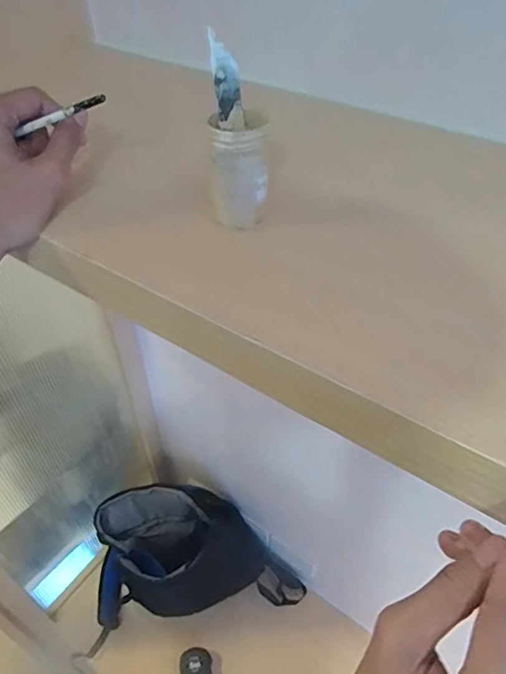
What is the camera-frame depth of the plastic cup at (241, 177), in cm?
32.0
